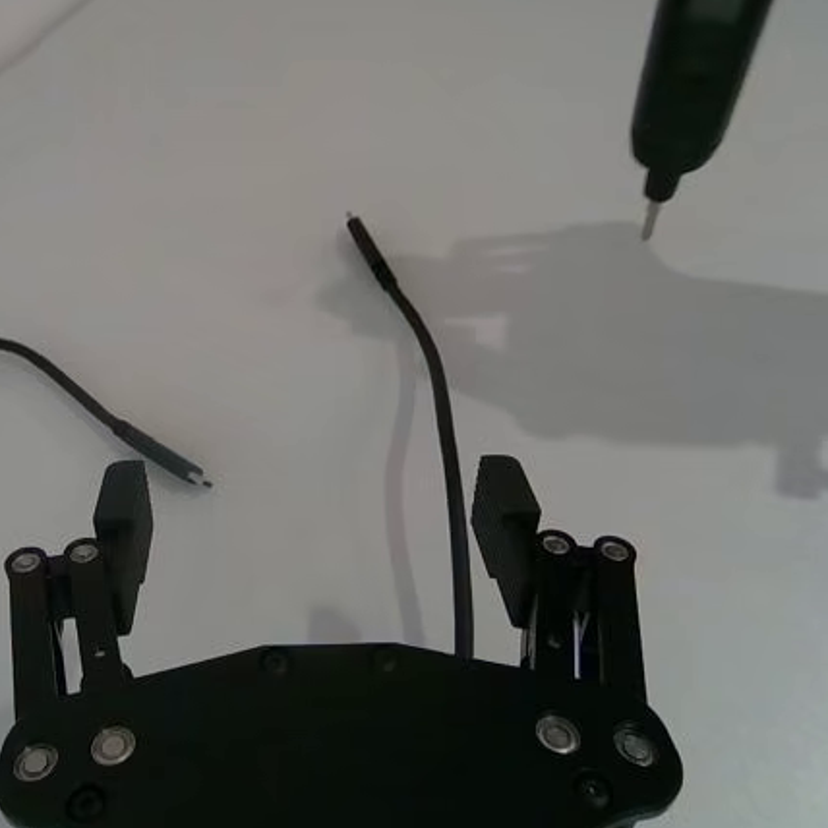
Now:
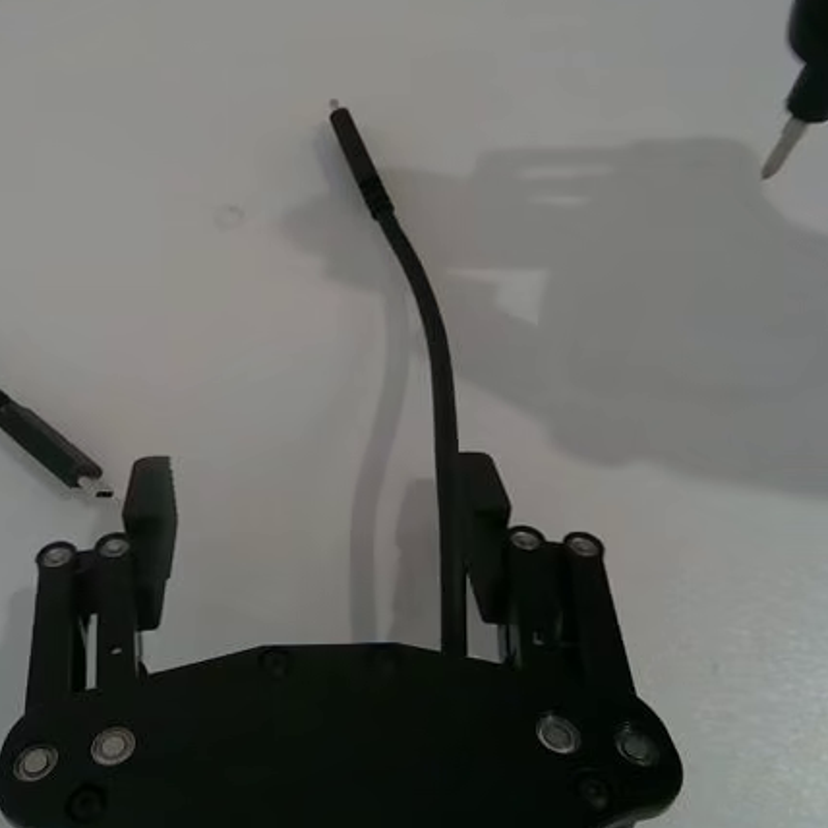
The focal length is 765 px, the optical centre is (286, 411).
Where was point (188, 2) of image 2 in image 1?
[226, 164]
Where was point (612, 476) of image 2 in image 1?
[560, 468]
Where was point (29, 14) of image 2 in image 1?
[108, 178]
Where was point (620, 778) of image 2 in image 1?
on the gripper
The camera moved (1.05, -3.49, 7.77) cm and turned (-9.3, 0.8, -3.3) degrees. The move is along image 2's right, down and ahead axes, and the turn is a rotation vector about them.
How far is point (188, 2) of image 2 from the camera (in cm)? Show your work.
Match in image 1: (226, 164)
Lens distortion: small
Corrected for the turn = (226, 164) rotated by (9.3, -0.8, 3.3) degrees = (230, 14)
Disparity in x = 230 - 188 = 42 px
Pixels from centre = 230 - 286 = -56 px
Depth = (focal length × move right - pixels from centre × move ahead) / disparity = (765 × 1.05 - (-56) × 7.77) / 42 = (803.25 - (-435.12)) / 42 = 1238.37 / 42 = 29.5 cm
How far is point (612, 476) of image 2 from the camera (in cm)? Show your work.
Match in image 1: (560, 468)
Lens distortion: small
Corrected for the turn = (560, 468) rotated by (9.3, -0.8, 3.3) degrees = (548, 359)
Disparity in y = 359 - 476 = -117 px
Pixels from centre = 359 - 411 = -52 px
Depth = (focal length × move down - pixels from centre × move ahead) / disparity = (765 × (-3.49) - (-52) × 7.77) / (-117) = (-2669.85 - (-404.04)) / (-117) = -2265.81 / (-117) = 19.4 cm
